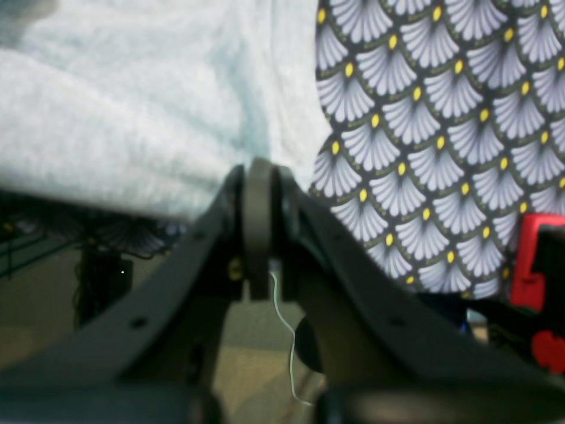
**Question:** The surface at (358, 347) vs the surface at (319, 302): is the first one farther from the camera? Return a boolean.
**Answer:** False

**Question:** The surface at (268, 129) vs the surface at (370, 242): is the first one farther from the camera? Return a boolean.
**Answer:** False

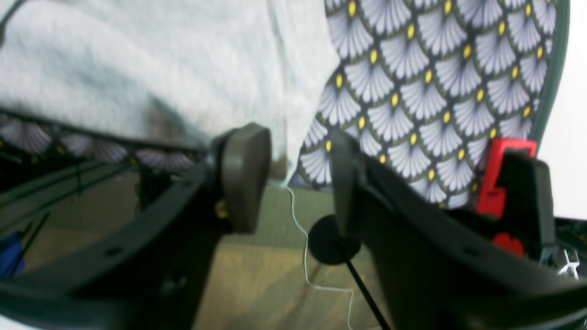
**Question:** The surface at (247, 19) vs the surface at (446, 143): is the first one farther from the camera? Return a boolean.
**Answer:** False

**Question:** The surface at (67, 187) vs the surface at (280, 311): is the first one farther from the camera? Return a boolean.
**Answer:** False

